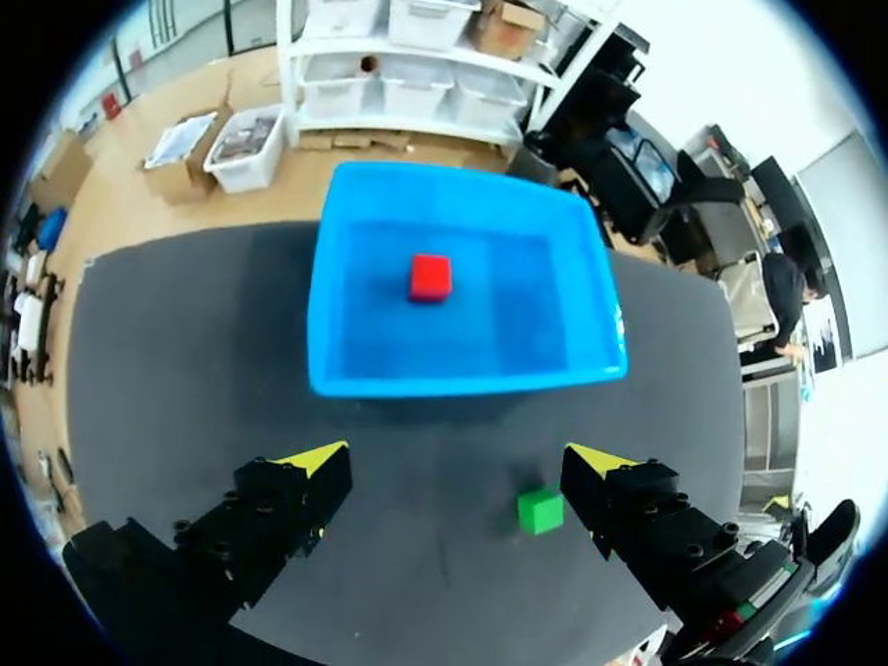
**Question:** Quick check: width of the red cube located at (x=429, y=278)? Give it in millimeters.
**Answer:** 32mm

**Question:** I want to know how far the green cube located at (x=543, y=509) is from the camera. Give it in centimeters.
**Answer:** 20.5cm

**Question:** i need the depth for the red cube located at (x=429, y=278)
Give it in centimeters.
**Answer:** 21.7cm

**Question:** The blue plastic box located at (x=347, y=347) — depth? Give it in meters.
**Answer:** 0.218m

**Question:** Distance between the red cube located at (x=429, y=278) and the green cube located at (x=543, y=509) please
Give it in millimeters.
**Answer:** 209mm

